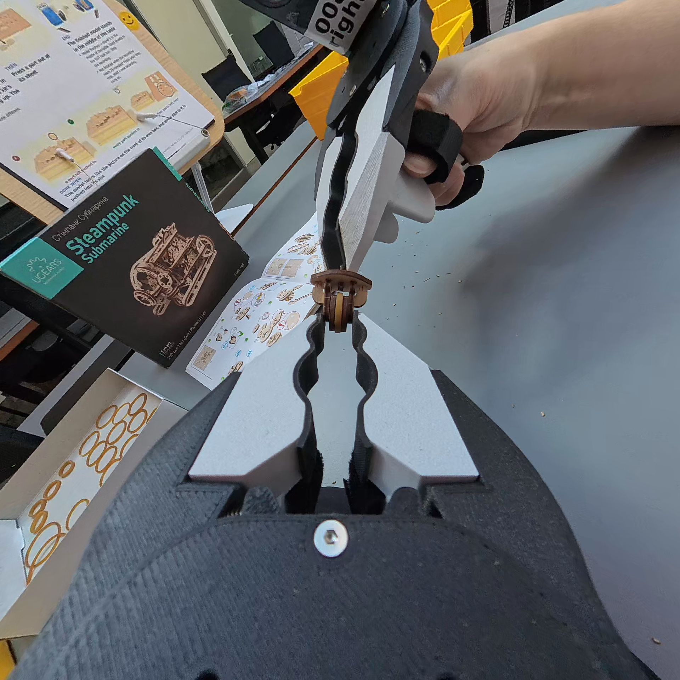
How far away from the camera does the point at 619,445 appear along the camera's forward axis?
133 millimetres

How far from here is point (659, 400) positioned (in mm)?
136

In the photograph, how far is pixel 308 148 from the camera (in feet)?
2.16

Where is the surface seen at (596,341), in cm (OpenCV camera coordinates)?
(14.6, 0.1, 16.2)

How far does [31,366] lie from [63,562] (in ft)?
5.07

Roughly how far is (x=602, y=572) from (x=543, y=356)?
0.10 metres

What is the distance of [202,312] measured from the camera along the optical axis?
0.39 meters

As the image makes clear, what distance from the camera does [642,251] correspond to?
181mm

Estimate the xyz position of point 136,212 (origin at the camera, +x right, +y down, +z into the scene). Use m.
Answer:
(-0.223, -0.140, 0.313)

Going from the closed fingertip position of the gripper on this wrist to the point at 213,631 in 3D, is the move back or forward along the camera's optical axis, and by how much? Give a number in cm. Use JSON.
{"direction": "back", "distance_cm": 11.2}

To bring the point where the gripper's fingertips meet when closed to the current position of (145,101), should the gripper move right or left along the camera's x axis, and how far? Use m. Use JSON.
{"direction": "left", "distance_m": 0.302}

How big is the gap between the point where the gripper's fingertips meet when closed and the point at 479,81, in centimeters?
15.2

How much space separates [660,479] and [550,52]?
0.789ft

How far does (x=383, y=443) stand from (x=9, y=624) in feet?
1.07

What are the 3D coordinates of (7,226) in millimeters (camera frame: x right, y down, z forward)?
(-1066, -364, 916)

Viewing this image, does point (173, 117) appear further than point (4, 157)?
Yes

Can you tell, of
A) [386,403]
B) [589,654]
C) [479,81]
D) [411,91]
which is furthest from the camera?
[479,81]

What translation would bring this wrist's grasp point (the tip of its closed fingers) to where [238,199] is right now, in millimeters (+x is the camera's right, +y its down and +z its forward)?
(-240, -318, 521)

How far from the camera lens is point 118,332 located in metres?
0.31

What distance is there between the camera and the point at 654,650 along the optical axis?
0.10 meters

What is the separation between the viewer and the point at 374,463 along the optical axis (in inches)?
2.77

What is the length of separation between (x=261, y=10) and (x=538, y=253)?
23.4 centimetres

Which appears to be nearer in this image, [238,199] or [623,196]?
[623,196]

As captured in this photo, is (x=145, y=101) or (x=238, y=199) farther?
(x=238, y=199)

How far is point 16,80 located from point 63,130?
0.06 meters

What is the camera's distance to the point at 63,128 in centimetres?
38.6

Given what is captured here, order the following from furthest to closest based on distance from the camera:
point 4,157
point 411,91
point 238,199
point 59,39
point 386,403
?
point 238,199
point 59,39
point 4,157
point 411,91
point 386,403
